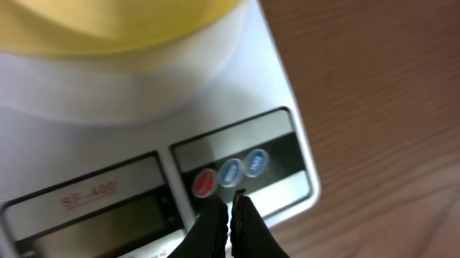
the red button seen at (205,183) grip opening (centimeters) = 1.2
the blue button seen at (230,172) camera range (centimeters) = 12.2
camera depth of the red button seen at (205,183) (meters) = 0.119
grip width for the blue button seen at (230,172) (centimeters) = 1.3
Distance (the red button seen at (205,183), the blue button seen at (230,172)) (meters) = 0.014
